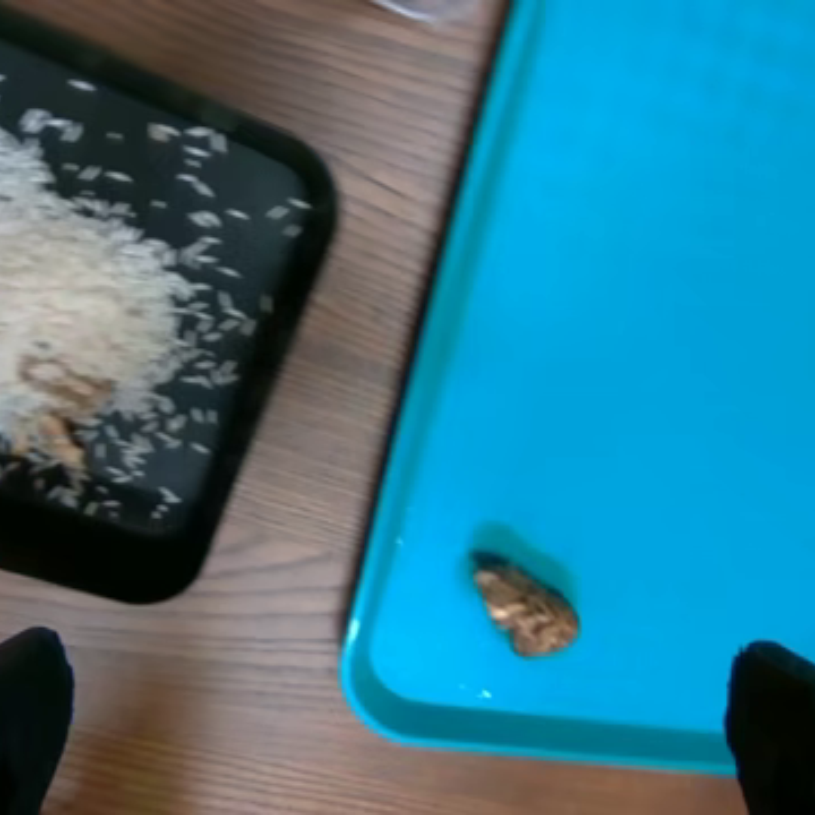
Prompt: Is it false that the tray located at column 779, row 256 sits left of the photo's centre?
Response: yes

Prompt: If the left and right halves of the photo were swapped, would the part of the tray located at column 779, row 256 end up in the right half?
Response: no

